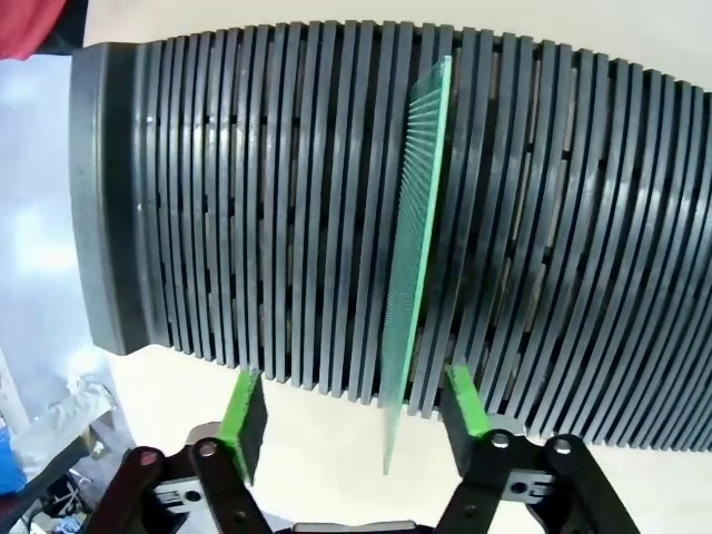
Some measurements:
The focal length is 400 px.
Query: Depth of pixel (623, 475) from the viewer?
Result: 18.5 centimeters
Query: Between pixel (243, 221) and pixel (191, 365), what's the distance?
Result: 12.8 centimeters
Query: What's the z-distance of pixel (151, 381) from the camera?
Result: 27.7 centimeters
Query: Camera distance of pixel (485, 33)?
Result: 13.1 centimeters
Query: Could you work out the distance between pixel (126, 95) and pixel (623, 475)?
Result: 35.6 centimeters
